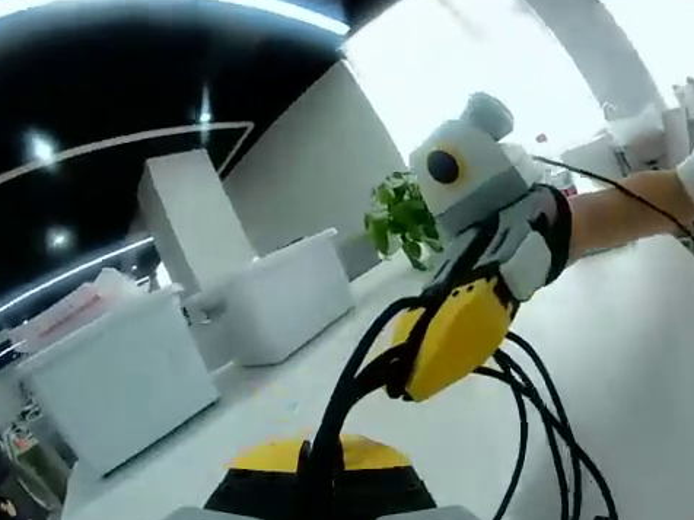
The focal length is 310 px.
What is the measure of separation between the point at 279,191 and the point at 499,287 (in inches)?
142.24

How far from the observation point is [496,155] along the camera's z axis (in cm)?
16.0

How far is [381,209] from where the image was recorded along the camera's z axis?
1.044m

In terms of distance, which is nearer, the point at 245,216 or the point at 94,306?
the point at 94,306

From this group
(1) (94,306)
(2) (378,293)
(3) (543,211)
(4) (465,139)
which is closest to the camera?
(3) (543,211)

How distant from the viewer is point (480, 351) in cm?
11.6

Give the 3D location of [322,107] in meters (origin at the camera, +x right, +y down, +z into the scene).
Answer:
(-0.214, -1.540, 2.812)

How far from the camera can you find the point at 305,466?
0.254ft

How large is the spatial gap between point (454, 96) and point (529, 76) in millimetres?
663

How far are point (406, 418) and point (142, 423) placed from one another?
1.644 ft

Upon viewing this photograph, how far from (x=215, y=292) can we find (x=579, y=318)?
69.0 cm

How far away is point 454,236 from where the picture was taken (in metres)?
0.211

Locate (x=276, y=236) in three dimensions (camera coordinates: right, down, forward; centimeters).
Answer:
(-88.6, -30.1, 380.6)

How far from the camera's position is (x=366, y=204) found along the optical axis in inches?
113.64

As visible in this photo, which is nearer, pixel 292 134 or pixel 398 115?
pixel 398 115

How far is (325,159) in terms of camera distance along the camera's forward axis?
2997 millimetres

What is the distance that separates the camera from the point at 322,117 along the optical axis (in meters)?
2.853

